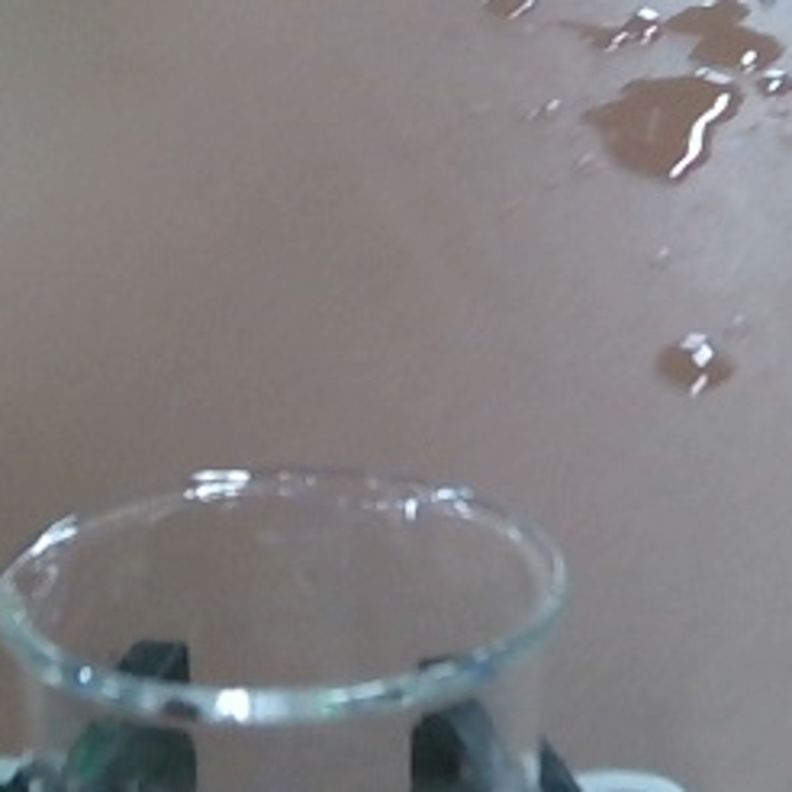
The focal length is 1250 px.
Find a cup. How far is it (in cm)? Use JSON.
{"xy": [220, 622], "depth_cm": 15.8}
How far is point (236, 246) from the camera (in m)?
0.295
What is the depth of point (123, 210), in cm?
30.7
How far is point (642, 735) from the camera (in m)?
0.195
